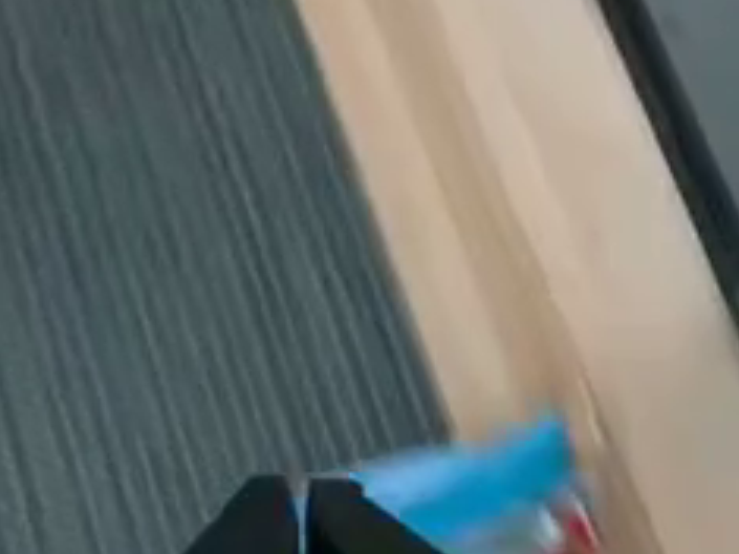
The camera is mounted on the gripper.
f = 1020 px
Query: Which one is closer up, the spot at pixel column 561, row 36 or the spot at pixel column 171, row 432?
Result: the spot at pixel column 171, row 432
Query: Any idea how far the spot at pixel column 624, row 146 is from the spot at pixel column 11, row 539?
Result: 28 cm
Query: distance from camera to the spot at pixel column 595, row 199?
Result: 42 cm
